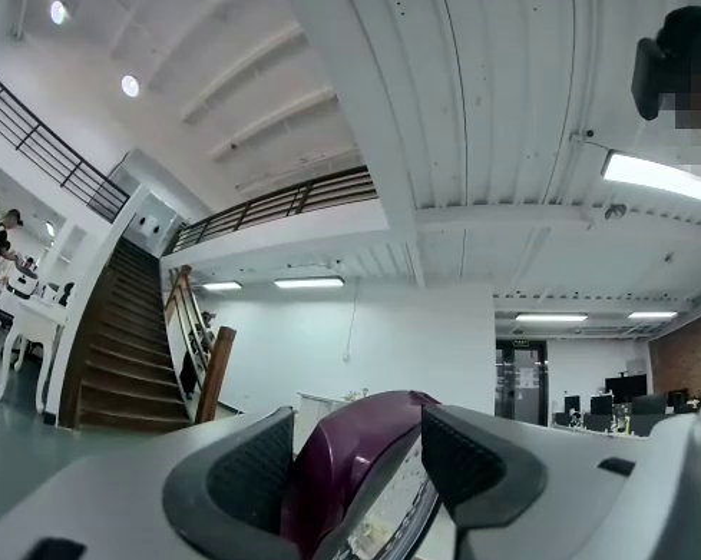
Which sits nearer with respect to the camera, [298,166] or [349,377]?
[349,377]

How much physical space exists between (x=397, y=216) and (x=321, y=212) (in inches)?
39.93

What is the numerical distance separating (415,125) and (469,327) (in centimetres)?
232.8

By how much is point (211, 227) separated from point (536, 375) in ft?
26.155

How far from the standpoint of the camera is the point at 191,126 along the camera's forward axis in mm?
4847

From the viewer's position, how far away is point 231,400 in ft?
10.602

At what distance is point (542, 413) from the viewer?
10.840 ft

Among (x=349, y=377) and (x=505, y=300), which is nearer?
(x=349, y=377)

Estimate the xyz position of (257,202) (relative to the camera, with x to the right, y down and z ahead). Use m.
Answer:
(-1.680, -1.421, 3.709)

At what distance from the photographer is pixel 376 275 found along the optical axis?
333.4 cm

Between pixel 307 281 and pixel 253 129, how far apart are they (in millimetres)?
4842

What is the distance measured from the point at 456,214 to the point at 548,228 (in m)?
1.065

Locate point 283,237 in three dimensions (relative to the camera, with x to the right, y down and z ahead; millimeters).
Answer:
(-822, -533, 2594)

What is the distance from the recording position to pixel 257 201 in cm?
371.3

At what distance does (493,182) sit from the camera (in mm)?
1553

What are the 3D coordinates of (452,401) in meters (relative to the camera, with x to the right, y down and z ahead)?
(1.199, 1.420, 2.157)

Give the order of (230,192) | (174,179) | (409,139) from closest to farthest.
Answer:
(409,139)
(174,179)
(230,192)

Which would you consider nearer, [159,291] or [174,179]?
[159,291]

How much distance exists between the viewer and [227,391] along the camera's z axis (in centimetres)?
334.7

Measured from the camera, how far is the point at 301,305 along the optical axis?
3629mm

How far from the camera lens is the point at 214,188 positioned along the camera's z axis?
591.1cm

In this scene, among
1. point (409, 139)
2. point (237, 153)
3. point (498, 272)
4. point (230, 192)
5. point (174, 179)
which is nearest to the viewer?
point (409, 139)

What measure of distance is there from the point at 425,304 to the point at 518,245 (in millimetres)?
1394
